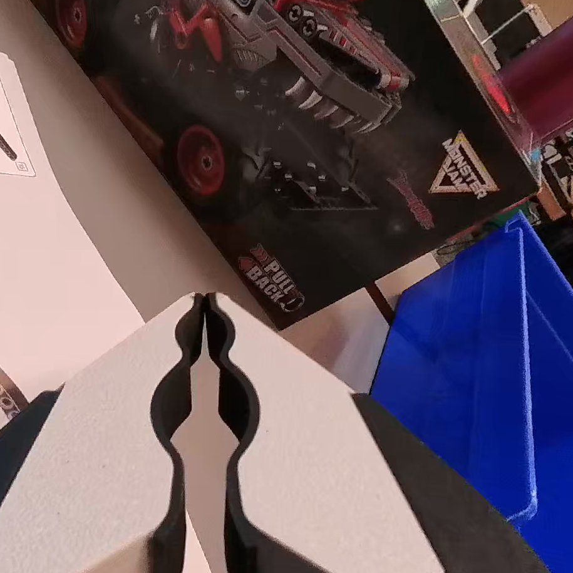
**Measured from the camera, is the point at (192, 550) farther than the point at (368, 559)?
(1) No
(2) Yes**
2

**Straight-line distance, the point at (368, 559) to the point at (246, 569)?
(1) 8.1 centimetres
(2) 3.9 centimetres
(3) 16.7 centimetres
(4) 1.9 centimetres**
4

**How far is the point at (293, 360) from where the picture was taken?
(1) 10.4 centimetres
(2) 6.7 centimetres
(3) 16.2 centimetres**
1

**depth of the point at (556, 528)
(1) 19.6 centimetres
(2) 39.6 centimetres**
2

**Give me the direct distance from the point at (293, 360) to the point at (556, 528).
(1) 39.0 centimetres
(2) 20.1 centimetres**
1

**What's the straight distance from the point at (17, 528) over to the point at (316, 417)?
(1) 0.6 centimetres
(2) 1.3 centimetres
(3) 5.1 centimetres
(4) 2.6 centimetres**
3

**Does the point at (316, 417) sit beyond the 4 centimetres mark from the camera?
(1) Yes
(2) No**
1

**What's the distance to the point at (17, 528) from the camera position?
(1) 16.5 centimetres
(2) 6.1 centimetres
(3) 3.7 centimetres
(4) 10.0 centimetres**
2

